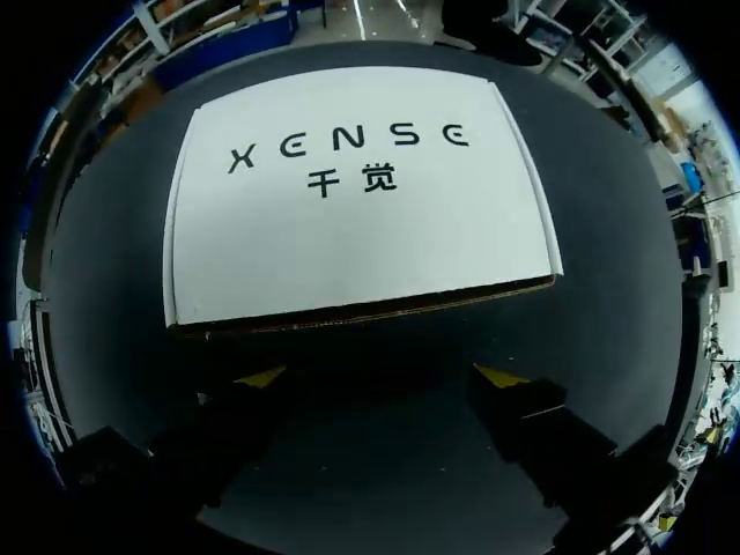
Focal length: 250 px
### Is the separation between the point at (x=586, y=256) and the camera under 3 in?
No

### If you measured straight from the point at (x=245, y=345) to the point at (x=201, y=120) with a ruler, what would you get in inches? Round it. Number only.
6

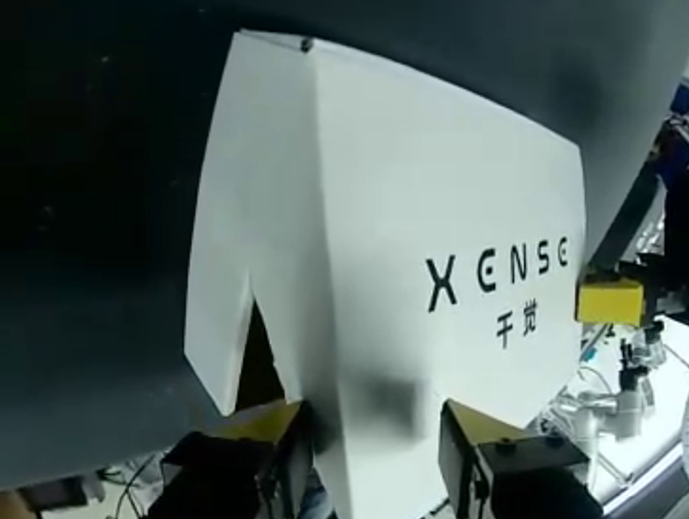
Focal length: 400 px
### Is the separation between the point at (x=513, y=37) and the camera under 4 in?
No

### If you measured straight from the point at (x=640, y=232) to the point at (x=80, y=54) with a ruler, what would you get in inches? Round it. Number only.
51

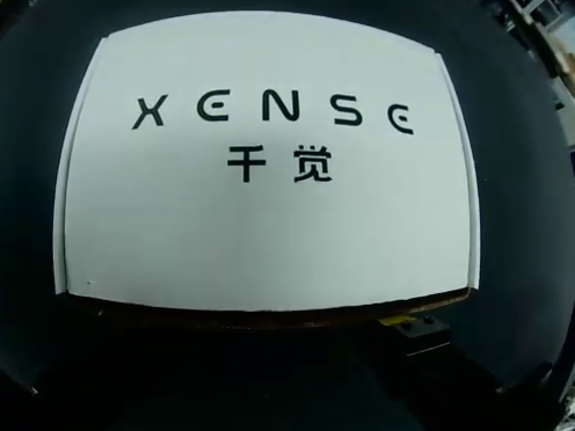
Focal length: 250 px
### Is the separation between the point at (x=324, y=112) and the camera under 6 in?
Yes

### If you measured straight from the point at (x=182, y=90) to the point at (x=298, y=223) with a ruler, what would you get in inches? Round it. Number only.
3

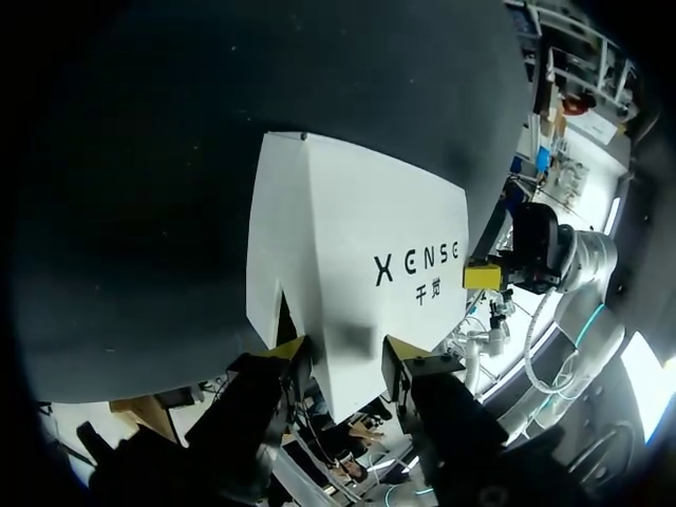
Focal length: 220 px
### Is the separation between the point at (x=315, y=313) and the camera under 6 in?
Yes

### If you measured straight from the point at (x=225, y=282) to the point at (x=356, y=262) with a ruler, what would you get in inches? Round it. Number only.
4

